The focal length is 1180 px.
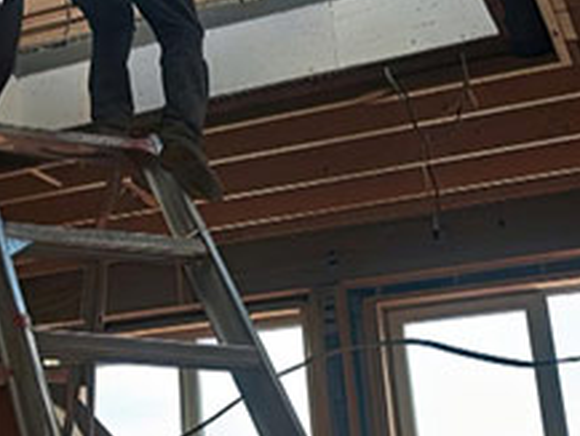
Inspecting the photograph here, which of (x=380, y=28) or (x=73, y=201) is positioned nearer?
(x=380, y=28)

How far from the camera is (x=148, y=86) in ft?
13.5

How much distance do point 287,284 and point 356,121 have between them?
1.35 metres

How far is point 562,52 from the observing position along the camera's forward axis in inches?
153

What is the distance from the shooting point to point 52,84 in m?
4.28

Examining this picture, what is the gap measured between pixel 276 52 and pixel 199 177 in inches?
48.0

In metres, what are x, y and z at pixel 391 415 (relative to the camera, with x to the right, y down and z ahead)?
(0.42, 0.84, 5.25)

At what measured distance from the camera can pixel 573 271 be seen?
5282 millimetres

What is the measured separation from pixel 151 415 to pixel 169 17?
3212 mm

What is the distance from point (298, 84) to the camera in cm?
397

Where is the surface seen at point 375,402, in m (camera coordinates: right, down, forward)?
(0.35, 0.79, 5.25)

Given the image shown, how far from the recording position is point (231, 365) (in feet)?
7.34

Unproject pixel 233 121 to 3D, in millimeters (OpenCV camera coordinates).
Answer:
(-198, -338, 4169)

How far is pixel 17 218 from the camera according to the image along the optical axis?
521 centimetres

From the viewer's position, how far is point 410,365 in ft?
17.7

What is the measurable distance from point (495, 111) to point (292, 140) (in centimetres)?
73

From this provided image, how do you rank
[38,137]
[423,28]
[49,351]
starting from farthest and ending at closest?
[423,28], [38,137], [49,351]

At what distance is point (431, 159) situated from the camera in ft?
15.5

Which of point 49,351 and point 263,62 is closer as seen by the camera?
point 49,351

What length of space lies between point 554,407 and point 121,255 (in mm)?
3143

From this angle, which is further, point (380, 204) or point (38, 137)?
point (380, 204)

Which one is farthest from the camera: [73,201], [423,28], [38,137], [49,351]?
[73,201]

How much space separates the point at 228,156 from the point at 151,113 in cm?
63
